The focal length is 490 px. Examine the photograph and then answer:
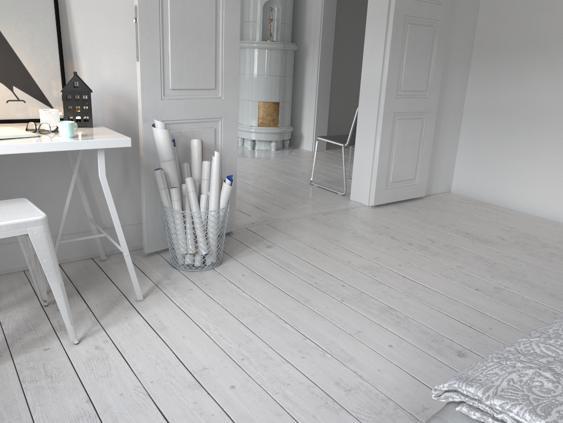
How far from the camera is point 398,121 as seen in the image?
3.91 metres

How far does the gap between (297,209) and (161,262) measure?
1418 millimetres

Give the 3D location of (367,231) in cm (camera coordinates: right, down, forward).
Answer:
(61, 15, 344)

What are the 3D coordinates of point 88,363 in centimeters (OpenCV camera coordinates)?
(-72, 57, 183)

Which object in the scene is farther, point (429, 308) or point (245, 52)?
point (245, 52)

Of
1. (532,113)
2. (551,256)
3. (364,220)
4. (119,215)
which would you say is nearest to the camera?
(119,215)

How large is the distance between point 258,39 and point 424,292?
4.37 metres

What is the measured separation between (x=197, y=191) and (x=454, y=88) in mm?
2751

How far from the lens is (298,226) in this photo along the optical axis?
3.48m

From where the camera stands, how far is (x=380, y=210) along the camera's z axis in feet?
13.0

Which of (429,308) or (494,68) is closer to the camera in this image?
(429,308)

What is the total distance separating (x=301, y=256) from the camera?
2.93m

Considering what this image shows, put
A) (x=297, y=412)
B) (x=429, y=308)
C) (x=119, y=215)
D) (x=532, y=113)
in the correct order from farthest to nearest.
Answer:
(x=532, y=113)
(x=119, y=215)
(x=429, y=308)
(x=297, y=412)

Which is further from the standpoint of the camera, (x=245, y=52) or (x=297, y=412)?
(x=245, y=52)

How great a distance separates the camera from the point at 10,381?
67.1 inches

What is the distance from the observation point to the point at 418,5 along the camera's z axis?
3.70 meters

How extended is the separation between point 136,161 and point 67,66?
602 mm

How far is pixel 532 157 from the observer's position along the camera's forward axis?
4.04m

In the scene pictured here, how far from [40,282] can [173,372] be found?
818 millimetres

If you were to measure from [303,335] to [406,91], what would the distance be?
250 centimetres

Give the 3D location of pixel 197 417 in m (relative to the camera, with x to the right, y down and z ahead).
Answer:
(-0.27, 0.67, 1.57)

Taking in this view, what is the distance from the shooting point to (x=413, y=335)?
2.13m

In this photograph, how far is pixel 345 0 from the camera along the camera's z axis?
7.15 meters
